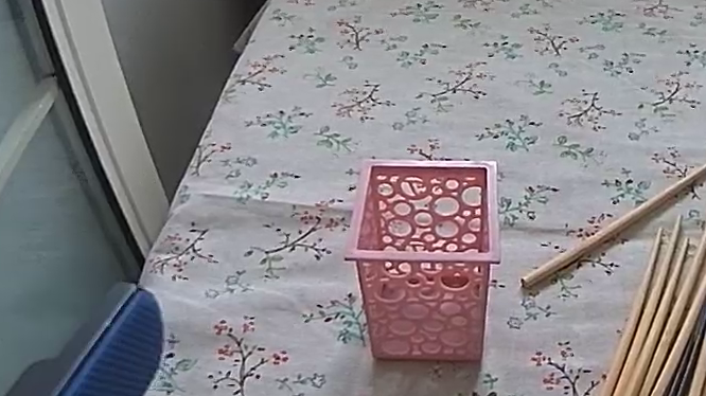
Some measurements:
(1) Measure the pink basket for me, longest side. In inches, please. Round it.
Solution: 5
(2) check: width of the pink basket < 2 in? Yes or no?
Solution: no
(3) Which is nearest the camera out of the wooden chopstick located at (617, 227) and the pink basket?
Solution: pink basket
